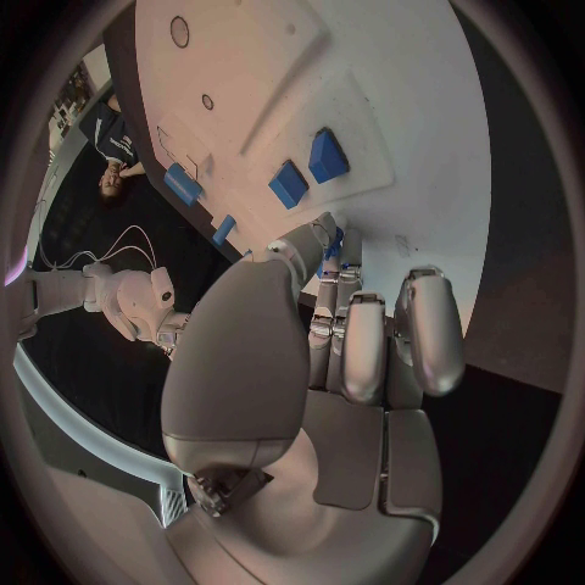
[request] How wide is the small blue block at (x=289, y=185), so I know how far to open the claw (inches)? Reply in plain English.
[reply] 0.8 inches, roughly.
